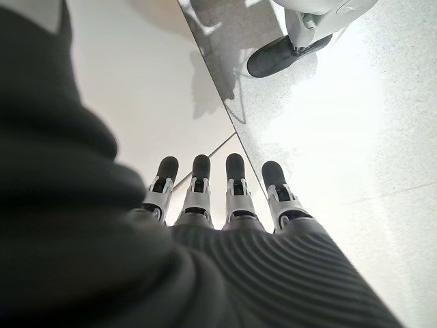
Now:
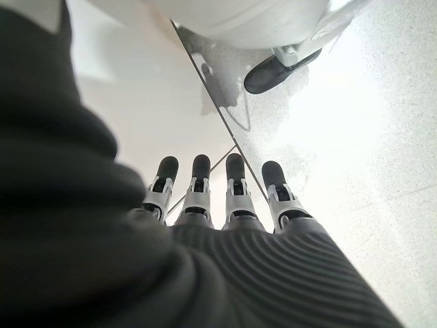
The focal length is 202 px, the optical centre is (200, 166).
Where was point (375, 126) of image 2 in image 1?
[377, 121]
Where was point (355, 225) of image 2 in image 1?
[347, 219]
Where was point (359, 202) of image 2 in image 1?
[354, 197]
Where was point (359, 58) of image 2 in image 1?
[369, 48]
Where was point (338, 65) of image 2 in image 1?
[347, 55]
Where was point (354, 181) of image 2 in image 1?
[351, 176]
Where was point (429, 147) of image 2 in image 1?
[428, 145]
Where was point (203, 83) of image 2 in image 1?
[205, 65]
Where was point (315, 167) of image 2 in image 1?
[314, 160]
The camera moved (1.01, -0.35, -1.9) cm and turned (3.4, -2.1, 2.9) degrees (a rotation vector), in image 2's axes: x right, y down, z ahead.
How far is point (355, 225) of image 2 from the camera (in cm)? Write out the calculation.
In image 1: (347, 219)
Lens distortion: small
Corrected for the turn = (347, 219) rotated by (-3.4, 2.1, -2.9) degrees = (364, 226)
Shift in x = 364 - 355 = 9 px, too small to triangulate
Depth ≈ 56.1 cm
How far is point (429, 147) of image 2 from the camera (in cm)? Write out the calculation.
In image 1: (428, 145)
Lens distortion: too large to triangulate
Depth ≈ 45.7 cm
